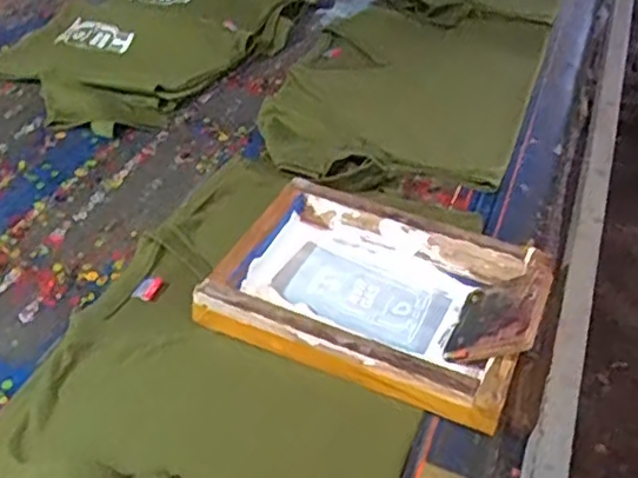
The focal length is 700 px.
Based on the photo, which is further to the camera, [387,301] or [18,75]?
[18,75]

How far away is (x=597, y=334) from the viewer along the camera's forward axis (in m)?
1.81

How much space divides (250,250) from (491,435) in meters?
0.32

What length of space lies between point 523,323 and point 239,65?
0.68 meters

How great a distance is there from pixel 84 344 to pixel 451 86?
0.95m

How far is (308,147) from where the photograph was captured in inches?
36.01

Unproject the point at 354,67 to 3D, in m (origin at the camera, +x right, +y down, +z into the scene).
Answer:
(0.061, -0.293, 1.197)

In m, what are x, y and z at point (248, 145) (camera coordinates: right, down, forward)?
(-0.095, -0.127, 0.951)

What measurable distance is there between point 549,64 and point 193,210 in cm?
67.7

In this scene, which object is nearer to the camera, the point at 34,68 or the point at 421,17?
the point at 34,68

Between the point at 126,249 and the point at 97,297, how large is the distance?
0.261ft

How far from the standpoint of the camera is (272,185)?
2.871 ft

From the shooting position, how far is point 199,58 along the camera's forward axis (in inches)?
44.34

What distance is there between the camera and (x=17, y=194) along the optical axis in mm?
861

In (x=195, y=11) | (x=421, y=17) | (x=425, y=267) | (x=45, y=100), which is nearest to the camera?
(x=425, y=267)

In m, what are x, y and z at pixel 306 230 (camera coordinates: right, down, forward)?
(-0.015, -0.010, 0.823)

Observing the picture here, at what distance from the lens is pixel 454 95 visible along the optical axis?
1390mm

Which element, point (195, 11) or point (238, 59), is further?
point (195, 11)

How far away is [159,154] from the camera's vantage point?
0.94 meters

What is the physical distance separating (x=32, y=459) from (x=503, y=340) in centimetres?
41.6

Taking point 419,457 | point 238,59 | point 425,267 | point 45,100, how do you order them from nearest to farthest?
point 419,457 < point 425,267 < point 45,100 < point 238,59

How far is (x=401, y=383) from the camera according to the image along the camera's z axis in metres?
0.64

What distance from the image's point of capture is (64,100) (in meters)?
0.99
